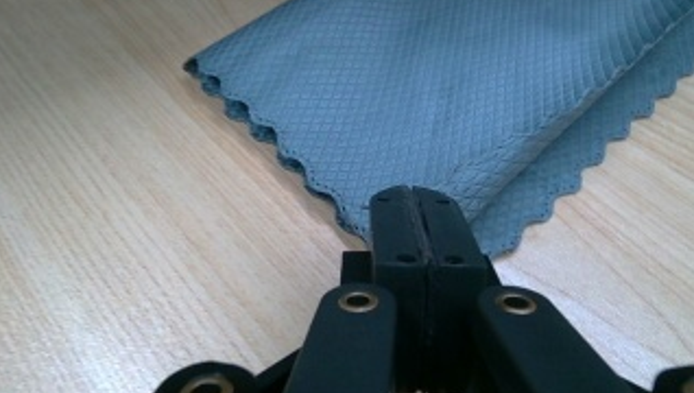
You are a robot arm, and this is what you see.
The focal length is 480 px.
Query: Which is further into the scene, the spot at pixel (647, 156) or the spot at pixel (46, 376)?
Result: I think the spot at pixel (647, 156).
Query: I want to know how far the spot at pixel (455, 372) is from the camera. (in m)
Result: The spot at pixel (455, 372) sits about 0.077 m away.
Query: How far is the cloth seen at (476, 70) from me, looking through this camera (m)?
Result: Around 0.158 m.
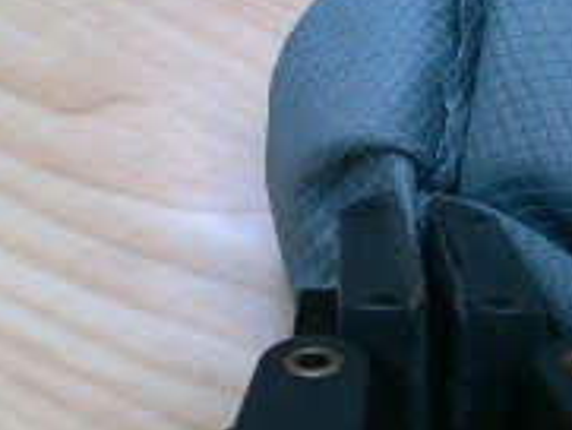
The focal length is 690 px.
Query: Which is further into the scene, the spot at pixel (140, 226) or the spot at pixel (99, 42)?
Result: I think the spot at pixel (99, 42).
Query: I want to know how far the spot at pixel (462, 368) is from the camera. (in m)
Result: The spot at pixel (462, 368) sits about 0.077 m away.
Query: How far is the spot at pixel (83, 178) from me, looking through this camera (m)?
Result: Around 0.158 m.
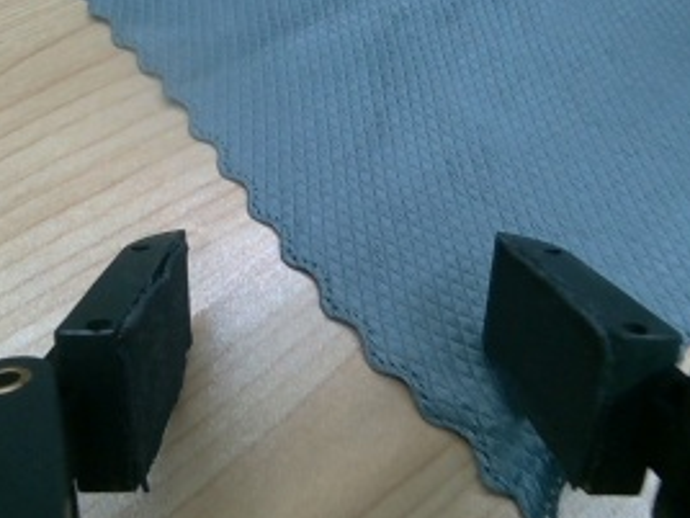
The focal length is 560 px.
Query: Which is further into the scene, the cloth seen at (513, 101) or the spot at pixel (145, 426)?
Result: I think the cloth seen at (513, 101).
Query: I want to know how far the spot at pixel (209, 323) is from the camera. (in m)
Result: The spot at pixel (209, 323) sits about 0.106 m away.
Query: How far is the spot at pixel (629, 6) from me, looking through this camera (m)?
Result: Around 0.162 m.
